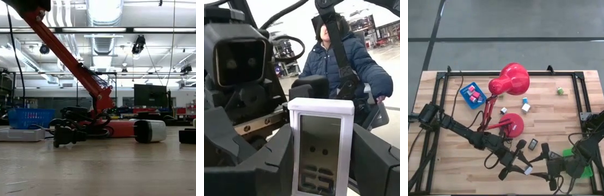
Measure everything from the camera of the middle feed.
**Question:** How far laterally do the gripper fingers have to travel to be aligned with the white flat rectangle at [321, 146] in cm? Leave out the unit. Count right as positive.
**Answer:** -0.3

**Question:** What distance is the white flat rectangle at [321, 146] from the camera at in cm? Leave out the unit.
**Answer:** 9.0

